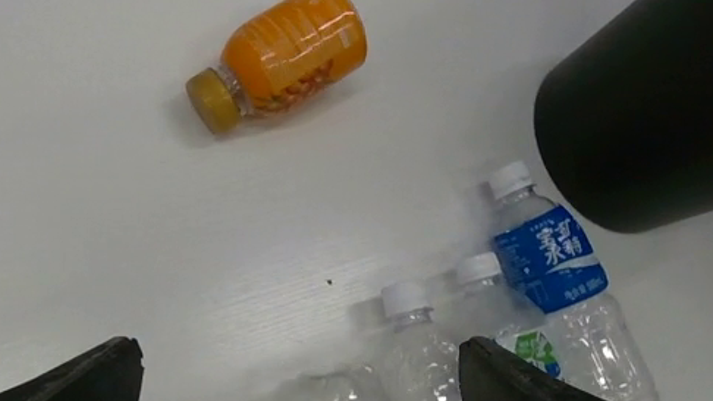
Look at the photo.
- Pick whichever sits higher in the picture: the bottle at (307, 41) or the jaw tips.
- the bottle at (307, 41)
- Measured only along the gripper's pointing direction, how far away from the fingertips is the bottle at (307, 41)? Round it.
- approx. 0.27m
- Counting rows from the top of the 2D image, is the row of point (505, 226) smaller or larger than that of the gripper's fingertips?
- smaller
